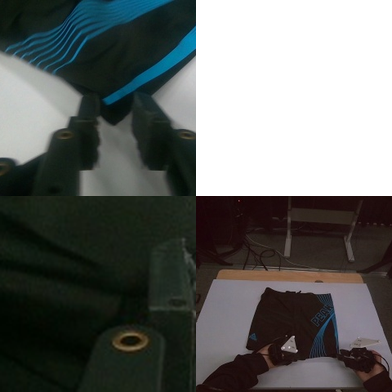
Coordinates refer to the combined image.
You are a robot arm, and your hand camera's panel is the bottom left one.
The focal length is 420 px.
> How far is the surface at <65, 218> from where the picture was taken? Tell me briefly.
The camera is 0.126 metres from the surface at <65, 218>.
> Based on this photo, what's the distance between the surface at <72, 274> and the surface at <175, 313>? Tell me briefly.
0.048 metres or so.
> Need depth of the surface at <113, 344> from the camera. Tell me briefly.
Maybe 0.072 metres.
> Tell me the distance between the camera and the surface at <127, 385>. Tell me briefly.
It's about 0.063 metres away.
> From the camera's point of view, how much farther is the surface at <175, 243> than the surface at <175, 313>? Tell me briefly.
0.024 metres farther.
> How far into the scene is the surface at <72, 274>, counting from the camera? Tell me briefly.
Close to 0.119 metres.
